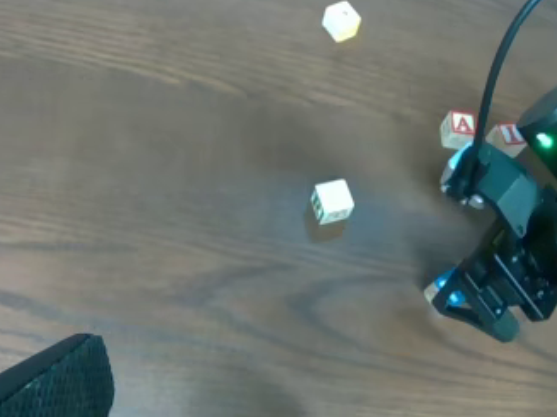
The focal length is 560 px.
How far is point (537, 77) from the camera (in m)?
0.700
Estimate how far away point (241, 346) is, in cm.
46.2
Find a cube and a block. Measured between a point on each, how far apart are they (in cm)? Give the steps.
Cube: at (331, 199), depth ~ 51.5 cm
Block: at (343, 17), depth ~ 62.6 cm
Gap in the image plane ~ 20.0 cm
Depth gap = 62.6 - 51.5 = 11.1 cm
Straight-line distance = sqrt(gap in the image plane**2 + depth gap**2) = sqrt(20.0**2 + 11.1**2) = 22.9 cm
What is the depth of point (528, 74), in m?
0.700
